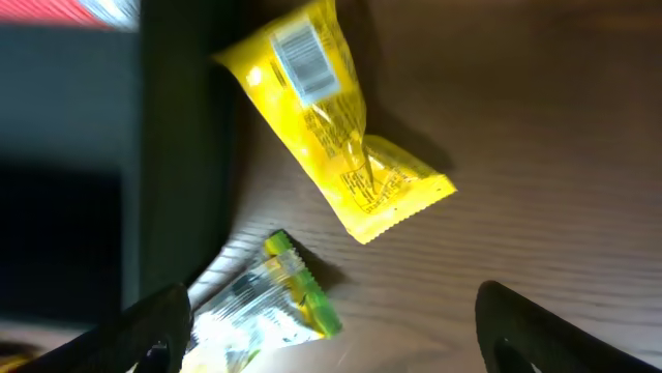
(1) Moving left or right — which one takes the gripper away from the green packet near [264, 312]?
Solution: right
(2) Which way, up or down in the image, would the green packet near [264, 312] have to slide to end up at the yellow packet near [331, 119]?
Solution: up
